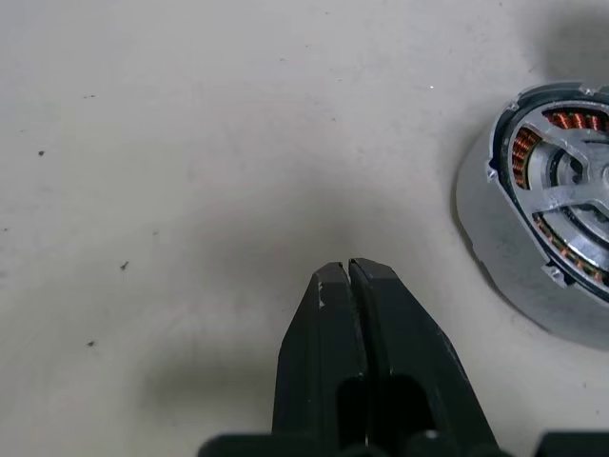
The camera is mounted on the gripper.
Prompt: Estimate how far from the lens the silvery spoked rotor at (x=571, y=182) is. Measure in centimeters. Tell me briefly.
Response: 12.0cm from the camera.

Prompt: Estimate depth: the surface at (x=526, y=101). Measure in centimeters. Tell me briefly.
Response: Maybe 13.2cm.

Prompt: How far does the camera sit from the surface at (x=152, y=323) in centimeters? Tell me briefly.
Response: Roughly 10.7cm from the viewpoint.

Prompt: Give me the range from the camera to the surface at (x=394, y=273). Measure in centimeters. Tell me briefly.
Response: Around 9.0cm.

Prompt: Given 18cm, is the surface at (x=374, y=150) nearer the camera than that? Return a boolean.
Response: True

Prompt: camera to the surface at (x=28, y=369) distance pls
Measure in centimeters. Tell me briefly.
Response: Looks like 9.8cm.

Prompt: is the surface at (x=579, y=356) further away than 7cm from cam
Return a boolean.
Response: True

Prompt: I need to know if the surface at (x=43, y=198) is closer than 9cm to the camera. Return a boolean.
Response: False

